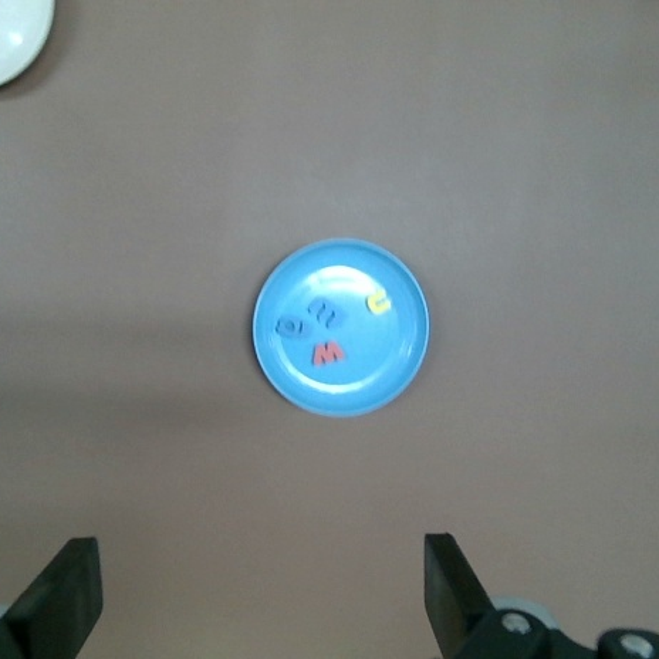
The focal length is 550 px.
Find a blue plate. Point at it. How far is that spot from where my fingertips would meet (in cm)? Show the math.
Where the fingertips would meet: at (263, 543), depth ~ 16.4 cm
Blue plate: at (342, 318), depth ~ 62.8 cm
Forward = object depth - fingertip depth = 62.8 - 16.4 = 46.4 cm
Right of the fingertips ~ 6.0 cm
Down from the fingertips ~ -8.7 cm
Total distance = sqrt(forward**2 + right**2 + down**2) = sqrt(46.4**2 + 6.0**2 + (-8.7)**2) = 47.6 cm
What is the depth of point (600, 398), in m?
0.661
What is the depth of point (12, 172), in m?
0.598
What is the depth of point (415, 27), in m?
0.593
